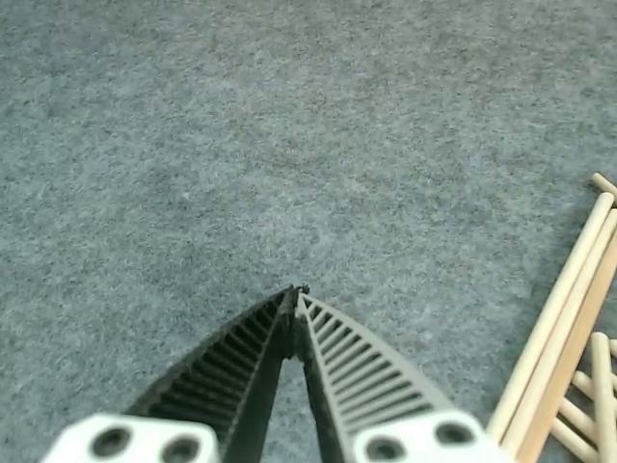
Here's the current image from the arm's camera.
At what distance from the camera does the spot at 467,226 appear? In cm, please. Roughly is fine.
19

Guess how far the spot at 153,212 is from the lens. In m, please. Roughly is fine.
0.22

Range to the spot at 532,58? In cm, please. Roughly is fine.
24

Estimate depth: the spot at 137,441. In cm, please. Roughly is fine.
7

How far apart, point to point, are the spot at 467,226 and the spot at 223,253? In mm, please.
112

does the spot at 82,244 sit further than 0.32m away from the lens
no

